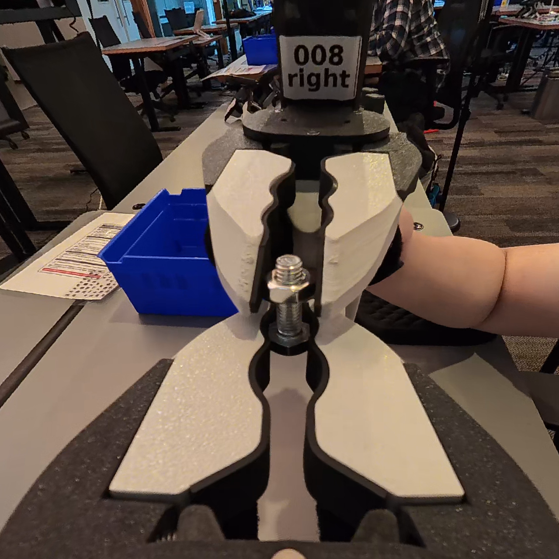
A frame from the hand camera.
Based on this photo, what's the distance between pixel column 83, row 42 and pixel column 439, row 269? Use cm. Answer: Somewhere around 142.8 centimeters.
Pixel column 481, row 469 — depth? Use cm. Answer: Somewhere near 6.2 centimeters.
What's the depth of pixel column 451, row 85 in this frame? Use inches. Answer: Roughly 80.0 inches.
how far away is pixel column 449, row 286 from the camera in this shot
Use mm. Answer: Looks like 345 millimeters.
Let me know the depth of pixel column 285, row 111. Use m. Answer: It's 0.197 meters away.
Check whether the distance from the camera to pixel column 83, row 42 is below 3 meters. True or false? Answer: True.
